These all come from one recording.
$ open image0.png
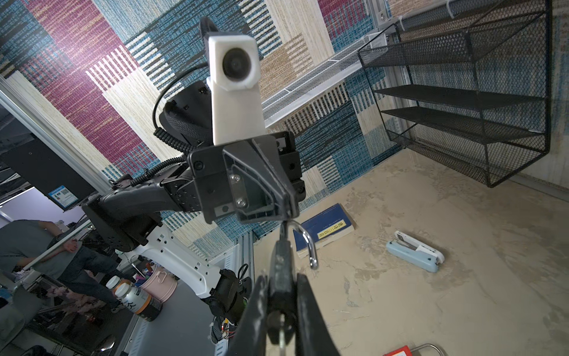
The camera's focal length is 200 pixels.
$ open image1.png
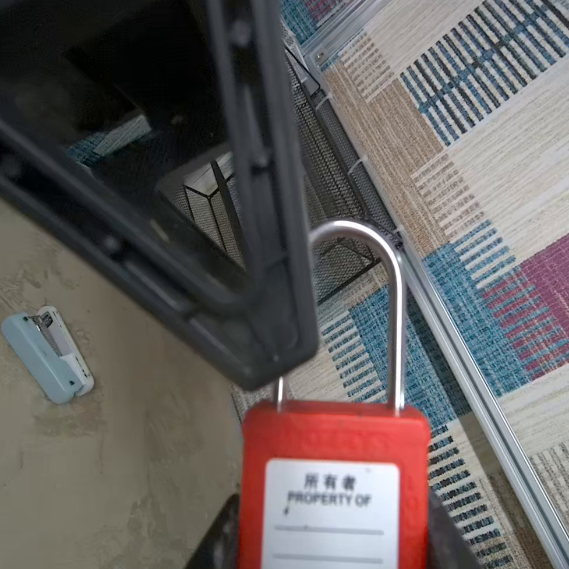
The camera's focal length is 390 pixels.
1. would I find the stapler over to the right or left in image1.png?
left
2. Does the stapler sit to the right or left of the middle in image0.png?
right
